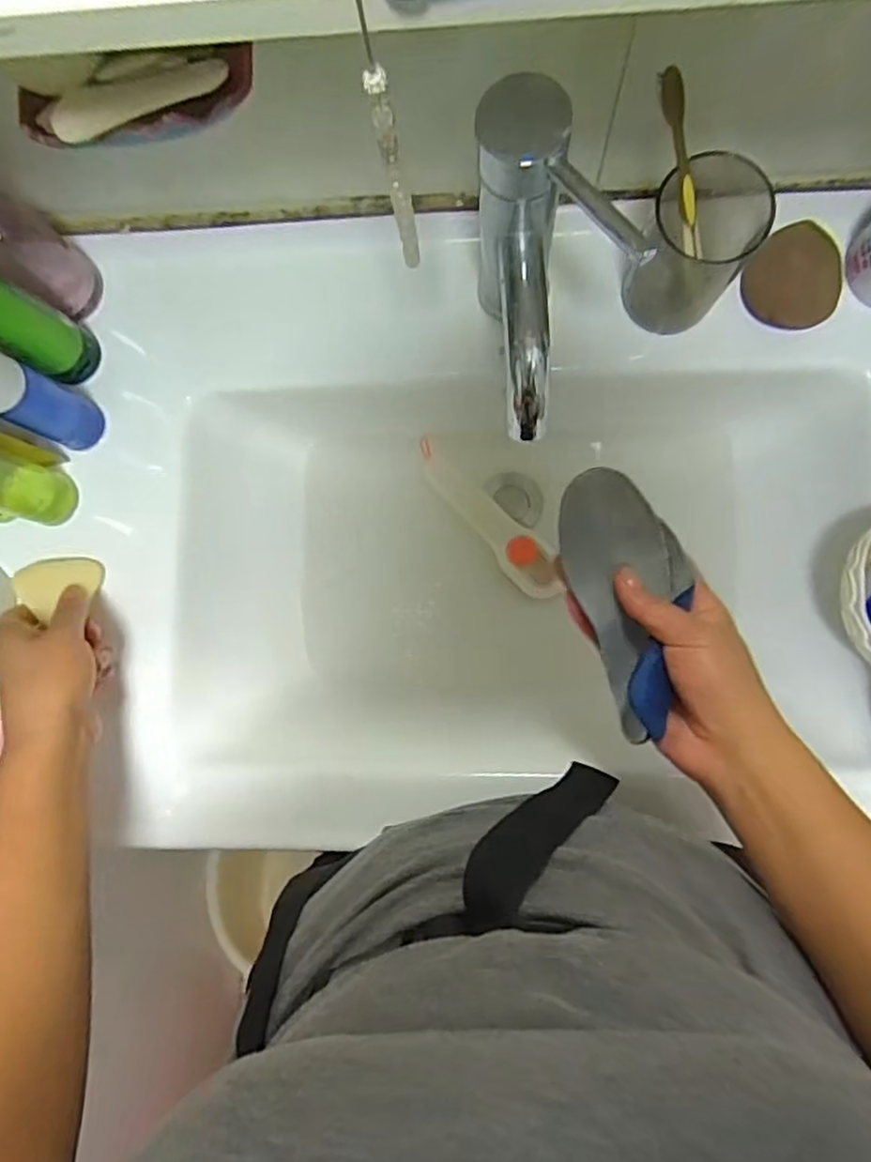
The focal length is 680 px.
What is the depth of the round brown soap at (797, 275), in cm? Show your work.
Opposite edges: (795, 222), (795, 331)
Physical size across the line of sight ≈ 7.9 cm
Apparent size = 331 - 222 = 109 px
Distance from the camera = focal length * physical size / apparent size = 680 * 7.9 / 109 = 49.3 cm
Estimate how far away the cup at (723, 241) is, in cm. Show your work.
Opposite edges: (754, 161), (631, 318)
Physical size across the line of sight ≈ 13.4 cm
Apparent size = sqrt((754 - 631)^2 + (318 - 161)^2) = 199 px
Distance from the camera = focal length * physical size / apparent size = 680 * 13.4 / 199 = 45.8 cm
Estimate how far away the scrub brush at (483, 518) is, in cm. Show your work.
Opposite edges: (419, 449), (562, 592)
Physical size across the line of sight ≈ 18.2 cm
Apparent size = sqrt((562 - 419)^2 + (592 - 449)^2) = 202 px
Distance from the camera = focal length * physical size / apparent size = 680 * 18.2 / 202 = 61.3 cm
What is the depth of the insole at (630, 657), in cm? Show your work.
Opposite edges: (569, 482), (665, 730)
Physical size across the line of sight ≈ 15.8 cm
Apparent size = sqrt((665 - 569)^2 + (730 - 482)^2) = 266 px
Distance from the camera = focal length * physical size / apparent size = 680 * 15.8 / 266 = 40.4 cm
